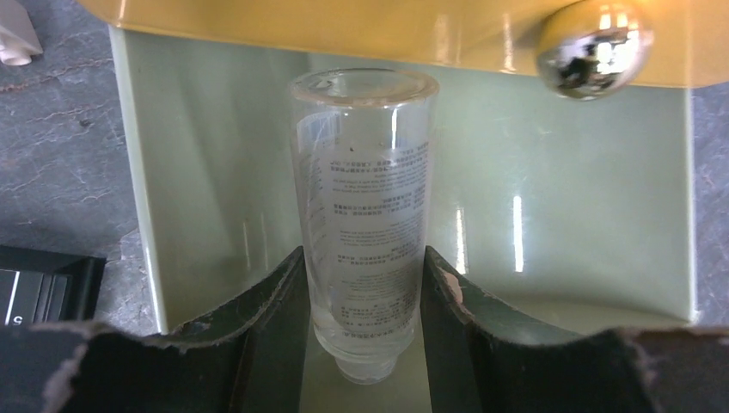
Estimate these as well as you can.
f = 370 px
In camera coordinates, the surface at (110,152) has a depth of 0.17m.
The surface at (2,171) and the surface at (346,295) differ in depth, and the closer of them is the surface at (346,295).
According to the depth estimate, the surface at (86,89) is 0.17m from the camera.
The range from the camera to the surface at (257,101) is 0.17m.
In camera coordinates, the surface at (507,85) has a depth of 0.20m.
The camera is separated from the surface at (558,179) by 0.20m.
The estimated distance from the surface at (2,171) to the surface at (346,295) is 0.16m.
